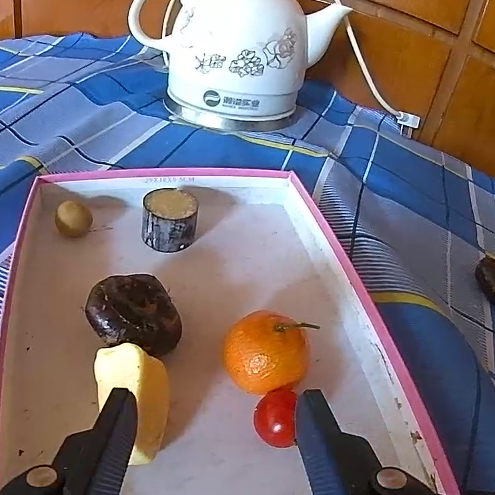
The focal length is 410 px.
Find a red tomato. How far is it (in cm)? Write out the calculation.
Position in the image: (275, 418)
Opposite edges: (273, 447), (276, 388)
Size in pixels = sqrt((276 - 273)^2 + (447 - 388)^2) = 59 px
Physical size: about 2.6 cm
Depth = focal length * physical size / size in pixels = 410 * 2.6 / 59 = 18.1 cm
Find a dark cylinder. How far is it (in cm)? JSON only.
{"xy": [170, 219], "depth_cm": 24.1}
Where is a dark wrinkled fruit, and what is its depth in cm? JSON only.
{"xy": [134, 310], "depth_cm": 18.8}
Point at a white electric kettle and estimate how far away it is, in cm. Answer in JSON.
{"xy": [237, 46], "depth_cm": 33.7}
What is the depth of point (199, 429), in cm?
18.2
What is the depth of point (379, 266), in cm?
25.3
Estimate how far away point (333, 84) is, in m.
0.513
